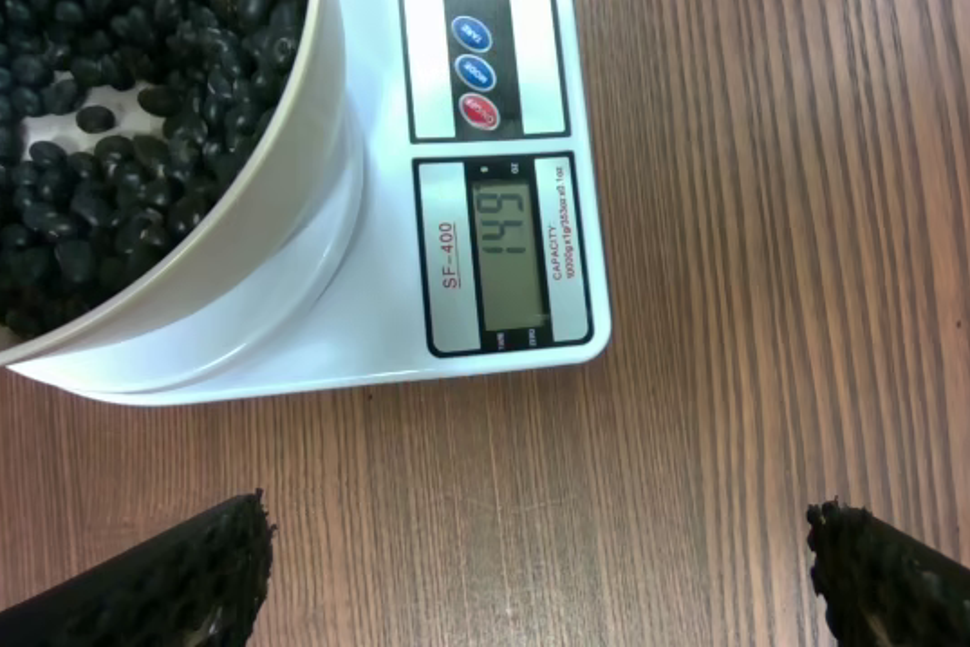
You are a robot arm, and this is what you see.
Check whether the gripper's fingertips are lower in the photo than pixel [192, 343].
Yes.

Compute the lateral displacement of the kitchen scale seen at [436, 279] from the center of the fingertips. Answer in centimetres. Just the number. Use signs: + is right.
-4.0

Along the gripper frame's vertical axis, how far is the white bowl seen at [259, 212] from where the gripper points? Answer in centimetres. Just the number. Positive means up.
4.0

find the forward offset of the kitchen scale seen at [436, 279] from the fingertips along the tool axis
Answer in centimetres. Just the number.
11.2

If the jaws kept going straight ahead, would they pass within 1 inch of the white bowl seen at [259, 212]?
No.

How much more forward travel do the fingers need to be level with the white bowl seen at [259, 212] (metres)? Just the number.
0.049

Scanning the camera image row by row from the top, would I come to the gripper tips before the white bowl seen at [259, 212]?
No.

